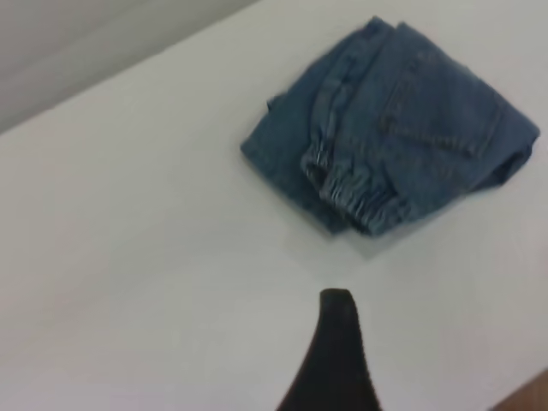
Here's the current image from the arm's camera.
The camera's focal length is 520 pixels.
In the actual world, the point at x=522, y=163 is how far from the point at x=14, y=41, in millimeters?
approx. 626 millimeters
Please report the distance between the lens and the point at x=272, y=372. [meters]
approx. 0.54 meters
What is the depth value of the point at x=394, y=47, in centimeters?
approx. 62 centimeters
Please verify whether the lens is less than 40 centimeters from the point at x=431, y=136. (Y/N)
N
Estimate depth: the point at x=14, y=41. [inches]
approx. 25 inches
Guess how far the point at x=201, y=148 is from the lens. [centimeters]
approx. 65 centimeters
